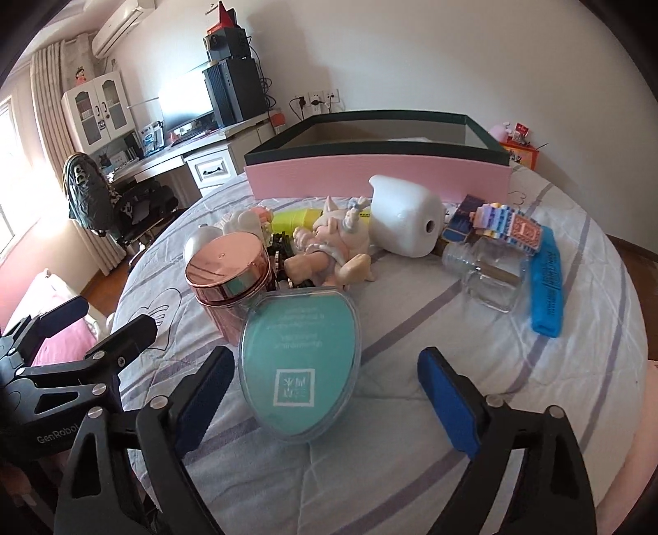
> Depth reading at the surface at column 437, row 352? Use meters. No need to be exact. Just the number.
0.10
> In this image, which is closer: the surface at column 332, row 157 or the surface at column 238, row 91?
surface at column 332, row 157
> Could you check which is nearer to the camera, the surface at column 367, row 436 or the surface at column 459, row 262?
surface at column 367, row 436
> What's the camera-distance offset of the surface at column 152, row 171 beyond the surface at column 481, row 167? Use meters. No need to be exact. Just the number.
0.96
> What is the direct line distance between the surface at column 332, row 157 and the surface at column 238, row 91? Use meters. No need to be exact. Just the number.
1.19
